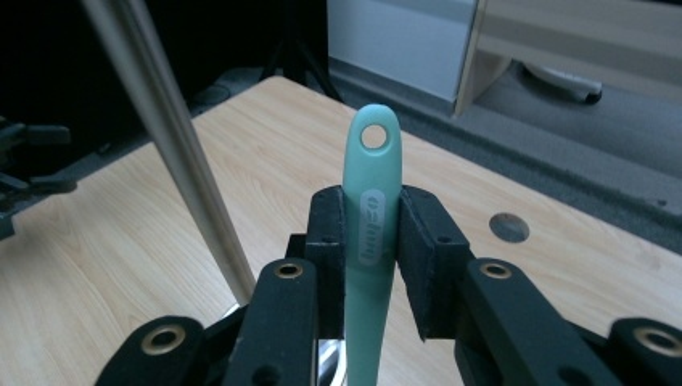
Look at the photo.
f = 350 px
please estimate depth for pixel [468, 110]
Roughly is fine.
That's 65 in.
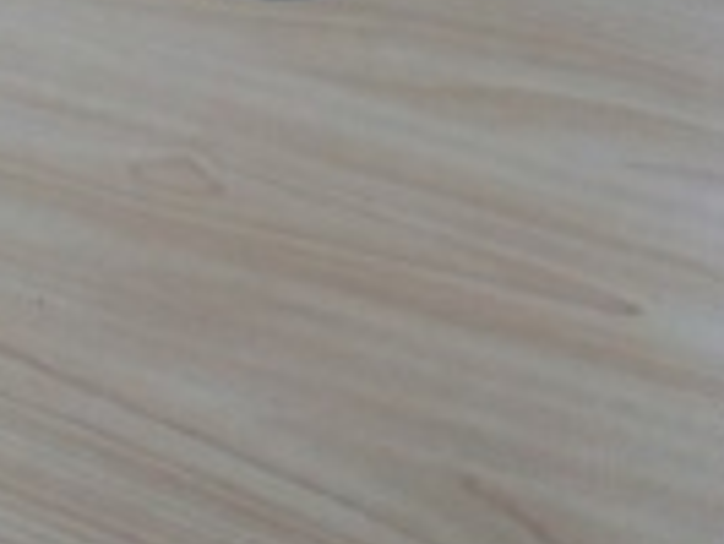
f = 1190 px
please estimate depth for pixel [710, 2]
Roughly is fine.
That's 14 in.
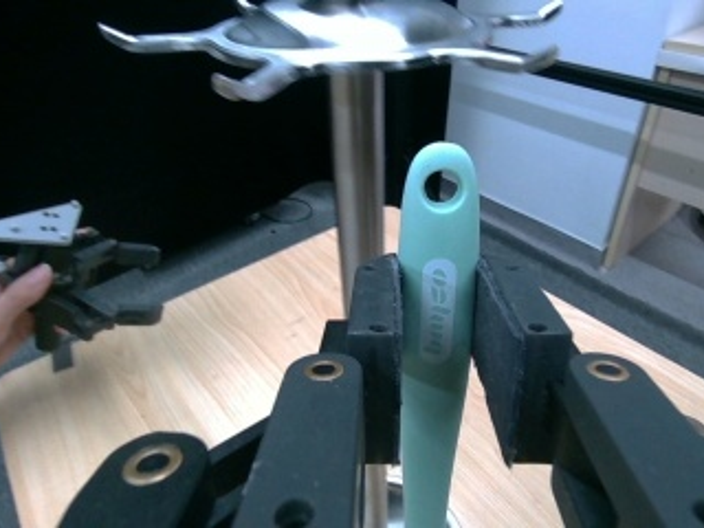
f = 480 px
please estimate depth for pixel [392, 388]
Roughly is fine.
That's 3 in.
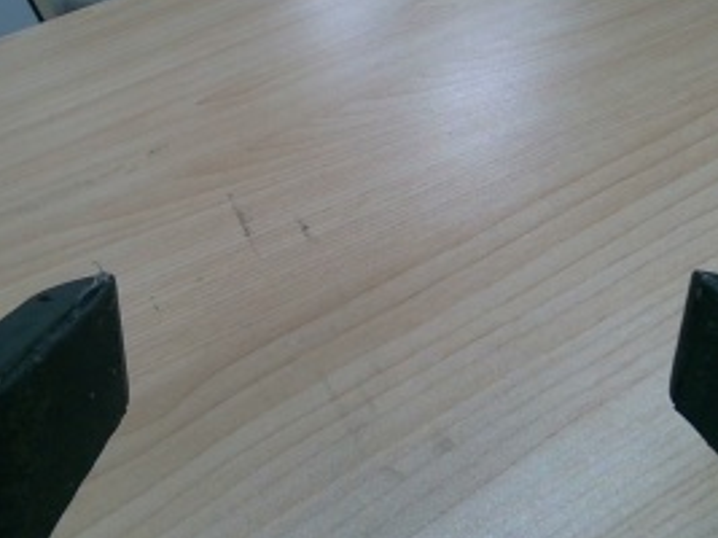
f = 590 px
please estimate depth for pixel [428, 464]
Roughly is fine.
That's 6 in.
